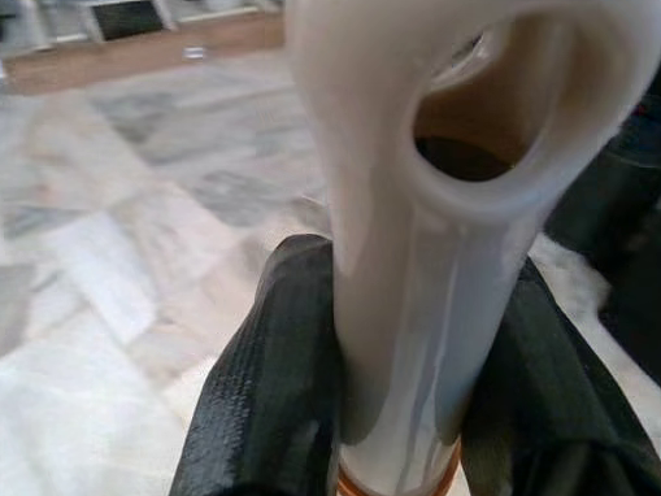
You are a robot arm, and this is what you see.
what is distance of the spot at column 201, row 410 to the camera
I need it in cm.
=> 6.4
Does the camera see the spot at column 630, row 421 from a shorter distance than the spot at column 411, row 487?
=> Yes
The spot at column 73, row 357 from the spot at column 478, row 405, distance, in cm?
=> 101.2
Tell me the distance from the camera to the spot at column 73, row 357. I need it in cm.
=> 95.3
Depth to the spot at column 478, row 405, please. I need it in cm.
=> 7.2
how far is it the spot at column 201, row 410 to the spot at column 630, row 421
I need it in cm.
=> 5.1
How far is the spot at column 542, row 290 from the spot at column 385, row 70, in cm?
=> 3.9
